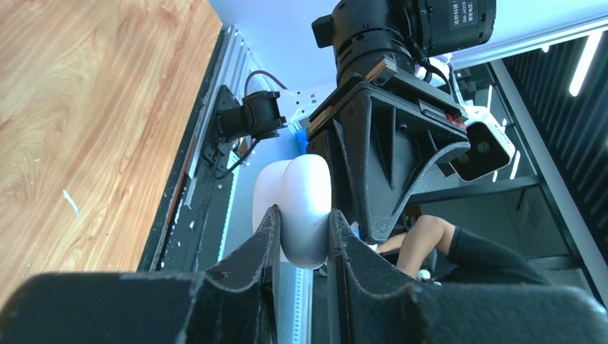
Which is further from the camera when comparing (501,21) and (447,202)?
(447,202)

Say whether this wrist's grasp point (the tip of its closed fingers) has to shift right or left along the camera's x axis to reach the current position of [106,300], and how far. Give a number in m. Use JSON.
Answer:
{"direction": "left", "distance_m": 0.020}

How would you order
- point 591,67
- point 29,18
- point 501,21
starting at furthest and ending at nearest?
point 591,67
point 501,21
point 29,18

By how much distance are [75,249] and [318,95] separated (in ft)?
1.414

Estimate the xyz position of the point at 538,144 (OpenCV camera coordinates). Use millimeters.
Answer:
(2642, -353, 3547)

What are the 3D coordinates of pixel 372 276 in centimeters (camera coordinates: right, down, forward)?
(1.5, 2.5, 7.5)

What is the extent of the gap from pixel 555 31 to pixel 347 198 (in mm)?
919

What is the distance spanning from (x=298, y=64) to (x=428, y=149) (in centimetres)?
76.0

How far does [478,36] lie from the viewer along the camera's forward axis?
0.764ft

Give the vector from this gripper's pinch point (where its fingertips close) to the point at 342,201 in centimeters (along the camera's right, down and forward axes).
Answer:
(1.9, -0.3, 2.1)

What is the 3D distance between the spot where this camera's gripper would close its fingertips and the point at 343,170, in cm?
4.1

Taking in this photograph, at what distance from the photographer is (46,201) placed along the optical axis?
323 millimetres

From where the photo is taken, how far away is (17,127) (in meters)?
0.311

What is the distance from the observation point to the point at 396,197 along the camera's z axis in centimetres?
16.9

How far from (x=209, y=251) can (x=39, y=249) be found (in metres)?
0.258

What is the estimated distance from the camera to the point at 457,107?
20.8cm

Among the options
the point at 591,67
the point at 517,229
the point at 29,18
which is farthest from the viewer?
the point at 517,229

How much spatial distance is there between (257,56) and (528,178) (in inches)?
148.74

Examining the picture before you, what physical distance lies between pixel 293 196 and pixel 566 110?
4.195 m

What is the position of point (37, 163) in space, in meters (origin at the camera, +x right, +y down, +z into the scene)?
(-0.286, -0.012, 0.322)

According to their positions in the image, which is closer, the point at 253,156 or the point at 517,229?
the point at 253,156

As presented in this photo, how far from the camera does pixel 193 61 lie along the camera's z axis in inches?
23.84

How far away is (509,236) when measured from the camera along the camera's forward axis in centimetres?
348.4

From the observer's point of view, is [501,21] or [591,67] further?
[591,67]

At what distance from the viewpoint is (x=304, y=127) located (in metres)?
1.149

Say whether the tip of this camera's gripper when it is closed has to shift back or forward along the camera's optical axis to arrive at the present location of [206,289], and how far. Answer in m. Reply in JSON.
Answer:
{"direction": "back", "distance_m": 0.109}

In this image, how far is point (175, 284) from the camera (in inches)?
1.33
